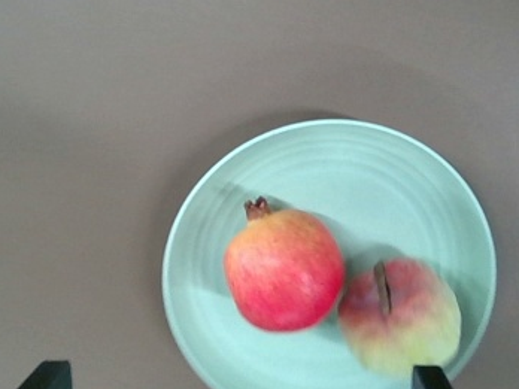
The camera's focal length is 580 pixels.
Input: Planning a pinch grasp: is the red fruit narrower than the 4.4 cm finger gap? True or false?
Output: False
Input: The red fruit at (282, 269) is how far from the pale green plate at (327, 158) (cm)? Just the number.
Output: 8.7
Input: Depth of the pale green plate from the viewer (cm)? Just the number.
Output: 38.8
